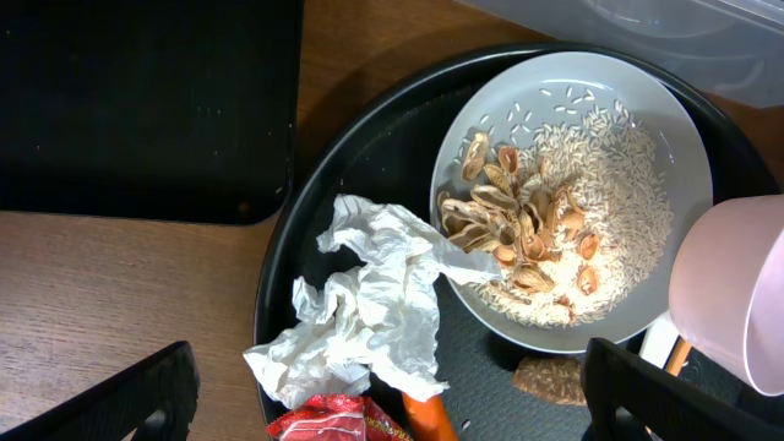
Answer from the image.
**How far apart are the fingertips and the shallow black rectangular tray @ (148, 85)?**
Around 23.4 cm to the shallow black rectangular tray @ (148, 85).

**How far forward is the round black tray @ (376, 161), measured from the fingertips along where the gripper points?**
Close to 17.3 cm.

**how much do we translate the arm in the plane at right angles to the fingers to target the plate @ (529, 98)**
The offset is 8.9 cm right and 3.0 cm up.

